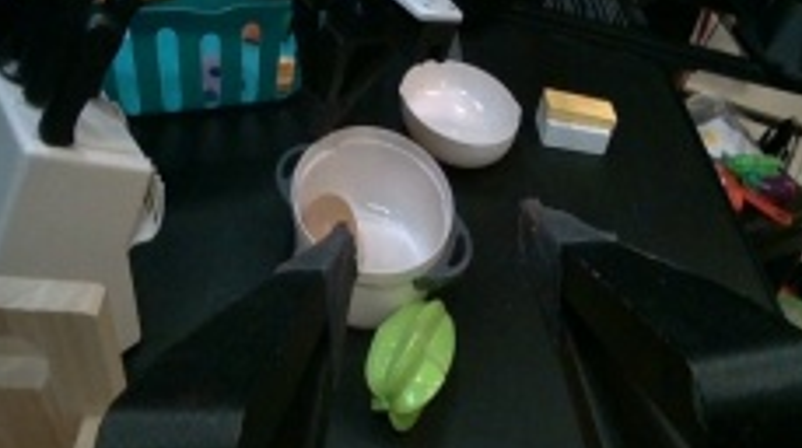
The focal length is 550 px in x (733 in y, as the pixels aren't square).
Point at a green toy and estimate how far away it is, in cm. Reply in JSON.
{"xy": [411, 358], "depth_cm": 36.8}
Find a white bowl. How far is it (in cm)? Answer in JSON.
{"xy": [460, 113], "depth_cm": 61.5}
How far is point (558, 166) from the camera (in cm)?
60.9
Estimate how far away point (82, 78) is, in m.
0.262
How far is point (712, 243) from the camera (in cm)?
58.5
